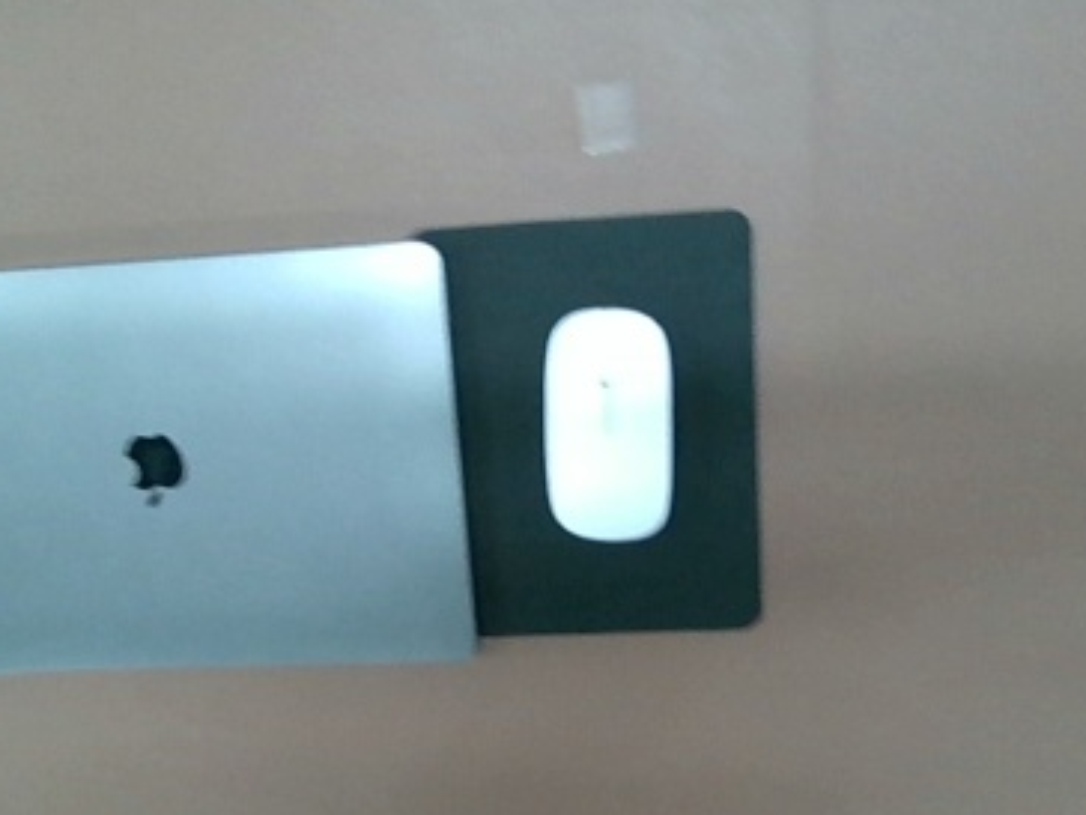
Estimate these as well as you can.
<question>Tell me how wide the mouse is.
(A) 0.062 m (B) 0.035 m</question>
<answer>A</answer>
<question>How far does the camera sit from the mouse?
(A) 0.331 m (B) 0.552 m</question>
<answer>B</answer>
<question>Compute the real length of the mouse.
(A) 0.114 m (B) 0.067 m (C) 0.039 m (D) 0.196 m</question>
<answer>A</answer>
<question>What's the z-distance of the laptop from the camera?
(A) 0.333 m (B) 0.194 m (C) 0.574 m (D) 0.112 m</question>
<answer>C</answer>
